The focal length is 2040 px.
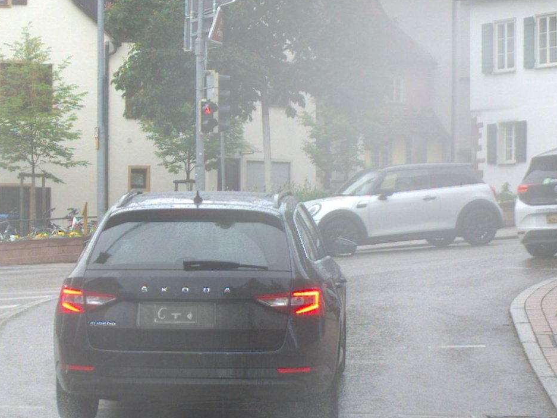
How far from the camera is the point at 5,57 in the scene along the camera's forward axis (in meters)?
54.5

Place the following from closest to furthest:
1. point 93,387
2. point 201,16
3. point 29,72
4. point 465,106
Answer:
point 93,387
point 201,16
point 29,72
point 465,106

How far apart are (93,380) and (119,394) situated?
0.57ft

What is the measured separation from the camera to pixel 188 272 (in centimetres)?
1166

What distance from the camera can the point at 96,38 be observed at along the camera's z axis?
2170 inches

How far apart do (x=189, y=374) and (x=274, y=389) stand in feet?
1.63

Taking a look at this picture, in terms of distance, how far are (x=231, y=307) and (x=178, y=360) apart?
1.44 feet

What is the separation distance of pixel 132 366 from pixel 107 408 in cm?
32

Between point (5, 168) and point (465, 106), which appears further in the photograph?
point (465, 106)

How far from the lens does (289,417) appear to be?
11633 mm

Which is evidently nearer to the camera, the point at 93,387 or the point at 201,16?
the point at 93,387

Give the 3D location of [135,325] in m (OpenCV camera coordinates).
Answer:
(-0.82, 0.66, 11.67)

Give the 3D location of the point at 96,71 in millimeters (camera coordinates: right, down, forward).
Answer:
(-4935, -3701, 55044)

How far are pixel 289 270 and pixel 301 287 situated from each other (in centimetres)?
12

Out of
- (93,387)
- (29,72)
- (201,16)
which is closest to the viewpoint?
(93,387)

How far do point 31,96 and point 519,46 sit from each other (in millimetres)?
21063

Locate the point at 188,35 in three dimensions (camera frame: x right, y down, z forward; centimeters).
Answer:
(-179, -344, 4059)

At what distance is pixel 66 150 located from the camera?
172 ft

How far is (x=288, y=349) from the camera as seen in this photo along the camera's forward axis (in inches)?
460

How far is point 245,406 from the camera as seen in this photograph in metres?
11.7

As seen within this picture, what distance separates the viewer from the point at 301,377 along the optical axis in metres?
11.6

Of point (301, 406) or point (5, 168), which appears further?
point (5, 168)

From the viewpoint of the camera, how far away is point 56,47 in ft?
180
